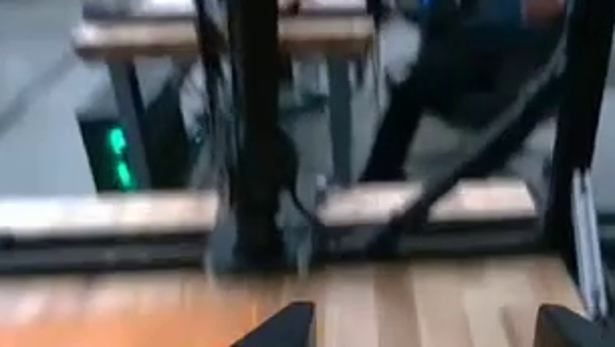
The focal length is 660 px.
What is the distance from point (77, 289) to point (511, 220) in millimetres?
523

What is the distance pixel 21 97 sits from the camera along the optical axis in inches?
147.76

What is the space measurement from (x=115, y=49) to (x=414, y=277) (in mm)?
1213

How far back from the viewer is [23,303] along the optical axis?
75.3cm

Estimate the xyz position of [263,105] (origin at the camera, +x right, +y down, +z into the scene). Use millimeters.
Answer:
(-43, -68, 686)

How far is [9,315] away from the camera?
2.418 feet

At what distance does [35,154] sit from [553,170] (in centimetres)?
282.7

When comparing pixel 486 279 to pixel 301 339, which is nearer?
pixel 301 339

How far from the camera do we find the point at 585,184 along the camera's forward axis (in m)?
0.70

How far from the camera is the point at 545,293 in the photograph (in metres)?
0.70

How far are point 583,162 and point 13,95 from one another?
3.66 meters

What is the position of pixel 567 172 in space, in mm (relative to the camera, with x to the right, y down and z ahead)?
(289, -2, 700)

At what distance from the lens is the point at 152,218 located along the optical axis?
0.88m

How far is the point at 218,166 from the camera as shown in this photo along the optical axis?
748 mm

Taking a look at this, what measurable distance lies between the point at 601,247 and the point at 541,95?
0.21m

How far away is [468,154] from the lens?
0.70 meters

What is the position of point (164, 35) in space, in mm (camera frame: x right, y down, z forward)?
(-355, -345, 1726)

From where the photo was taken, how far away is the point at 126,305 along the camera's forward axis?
735mm

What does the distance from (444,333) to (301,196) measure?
25.6cm

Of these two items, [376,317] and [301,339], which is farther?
[376,317]
